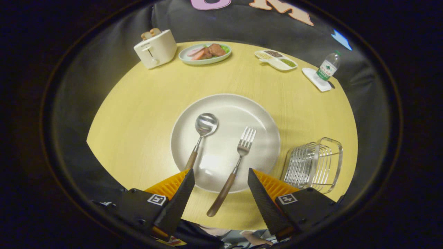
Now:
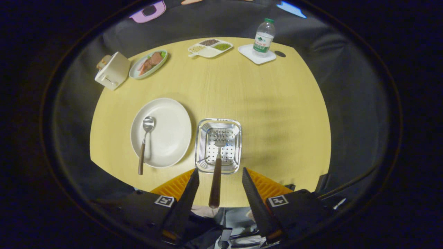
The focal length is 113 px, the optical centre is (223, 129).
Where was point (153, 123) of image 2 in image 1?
[216, 125]
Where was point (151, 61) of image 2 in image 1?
[211, 50]
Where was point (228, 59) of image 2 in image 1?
[294, 77]
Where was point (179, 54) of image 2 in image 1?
[243, 55]
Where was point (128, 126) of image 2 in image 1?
[164, 117]
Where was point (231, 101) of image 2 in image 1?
[308, 122]
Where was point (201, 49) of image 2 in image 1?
[269, 58]
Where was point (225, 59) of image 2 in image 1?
[291, 75]
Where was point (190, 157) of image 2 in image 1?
hidden
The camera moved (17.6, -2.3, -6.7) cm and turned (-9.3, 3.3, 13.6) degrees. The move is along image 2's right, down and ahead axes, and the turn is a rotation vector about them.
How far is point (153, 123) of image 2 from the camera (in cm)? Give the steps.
In image 1: (216, 125)
Lens distortion: too large to triangulate
Estimated depth ≈ 29.9 cm
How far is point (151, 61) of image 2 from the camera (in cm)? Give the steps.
In image 1: (211, 50)
Lens distortion: too large to triangulate
Estimated depth ≈ 34.9 cm
